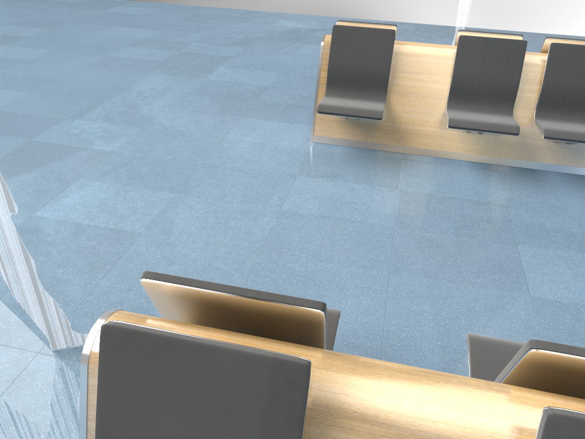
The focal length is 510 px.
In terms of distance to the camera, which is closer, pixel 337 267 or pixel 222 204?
pixel 337 267

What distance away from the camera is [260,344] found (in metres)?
1.27

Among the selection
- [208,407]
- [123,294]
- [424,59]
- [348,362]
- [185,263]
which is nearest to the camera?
[208,407]

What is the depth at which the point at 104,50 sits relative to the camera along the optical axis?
649cm

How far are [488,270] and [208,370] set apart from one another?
215cm

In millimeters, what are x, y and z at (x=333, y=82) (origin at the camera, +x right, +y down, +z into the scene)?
(329, -1108, 4086)

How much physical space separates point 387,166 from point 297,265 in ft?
4.80

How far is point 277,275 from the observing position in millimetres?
2744

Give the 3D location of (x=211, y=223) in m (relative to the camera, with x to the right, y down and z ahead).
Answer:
(-0.51, 0.03, 3.15)

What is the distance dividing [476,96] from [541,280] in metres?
1.70

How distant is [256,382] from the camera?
1.10 meters

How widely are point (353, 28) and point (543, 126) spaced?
1591mm

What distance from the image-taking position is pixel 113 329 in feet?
3.78

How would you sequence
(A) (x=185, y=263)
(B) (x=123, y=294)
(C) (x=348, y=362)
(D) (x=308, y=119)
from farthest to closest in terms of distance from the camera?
(D) (x=308, y=119) → (A) (x=185, y=263) → (B) (x=123, y=294) → (C) (x=348, y=362)

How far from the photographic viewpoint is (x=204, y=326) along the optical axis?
1.34 metres

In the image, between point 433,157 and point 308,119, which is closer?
point 433,157

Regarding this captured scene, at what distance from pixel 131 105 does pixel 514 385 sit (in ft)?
14.4

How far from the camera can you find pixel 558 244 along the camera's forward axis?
10.1 ft

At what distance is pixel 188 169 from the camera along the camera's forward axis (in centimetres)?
376

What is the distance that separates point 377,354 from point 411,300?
43 centimetres

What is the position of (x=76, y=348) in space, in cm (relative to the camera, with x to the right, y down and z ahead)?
(-96, 58, 226)

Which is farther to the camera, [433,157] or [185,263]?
[433,157]

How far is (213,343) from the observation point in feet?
3.68
